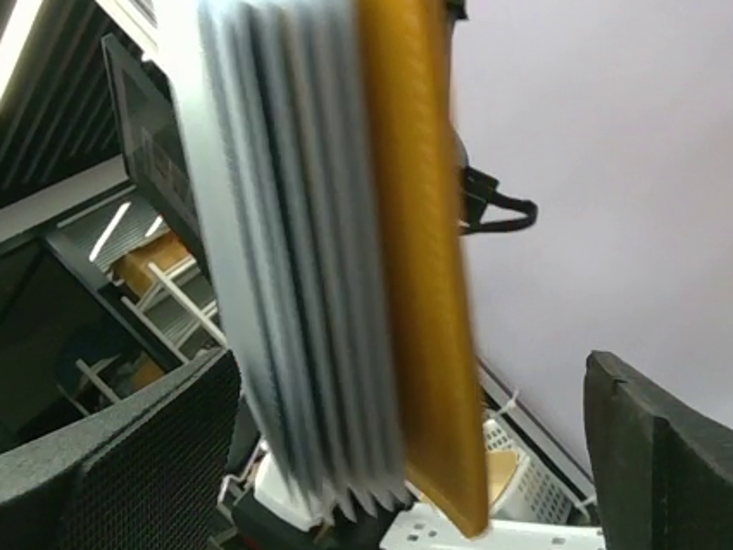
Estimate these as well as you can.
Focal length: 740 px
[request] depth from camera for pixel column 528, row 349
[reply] 76.4 cm.
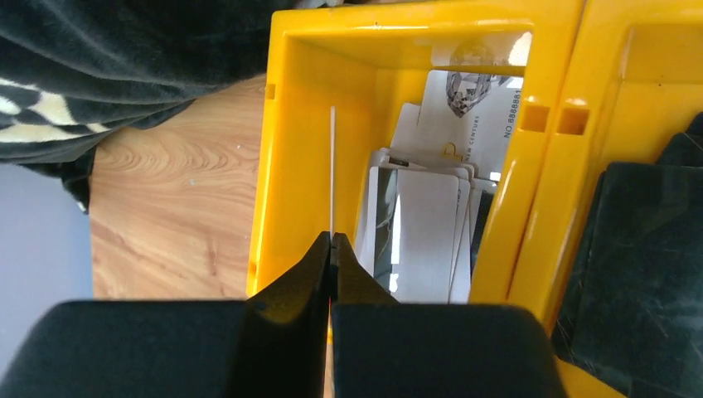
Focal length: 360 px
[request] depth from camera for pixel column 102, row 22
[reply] 14.3 cm.
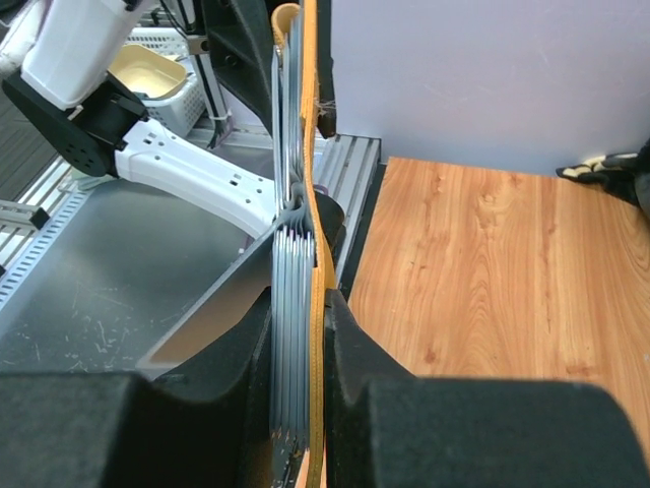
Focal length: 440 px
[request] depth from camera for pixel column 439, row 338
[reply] 54.1 cm.
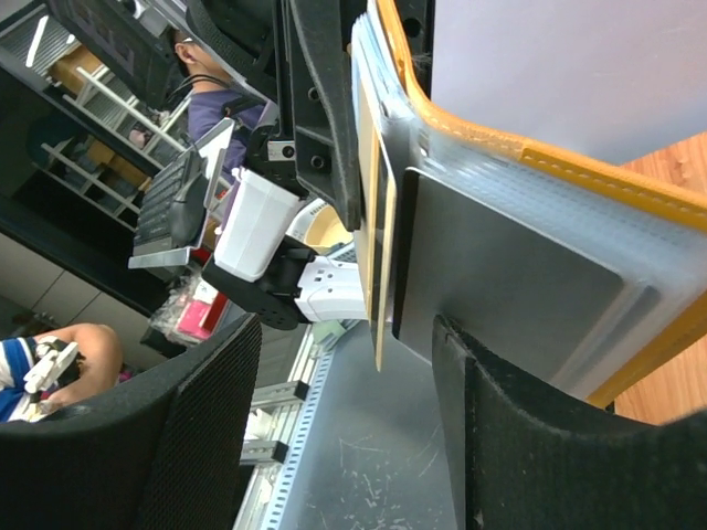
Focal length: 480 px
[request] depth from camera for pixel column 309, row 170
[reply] 22.1 cm.
